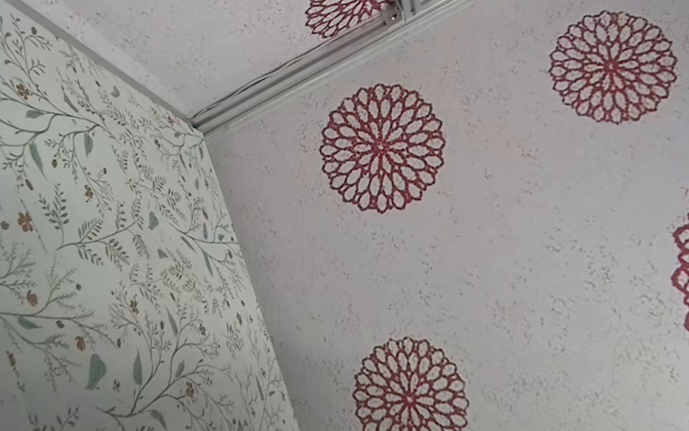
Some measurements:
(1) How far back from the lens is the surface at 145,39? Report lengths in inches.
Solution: 28.4
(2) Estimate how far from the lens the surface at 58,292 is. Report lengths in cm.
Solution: 42.0
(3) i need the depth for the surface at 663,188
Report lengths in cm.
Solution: 85.0
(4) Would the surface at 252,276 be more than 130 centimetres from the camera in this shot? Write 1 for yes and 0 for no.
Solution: 0
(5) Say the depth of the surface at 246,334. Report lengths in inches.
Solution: 30.5
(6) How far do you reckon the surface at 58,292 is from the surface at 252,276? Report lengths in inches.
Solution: 20.2
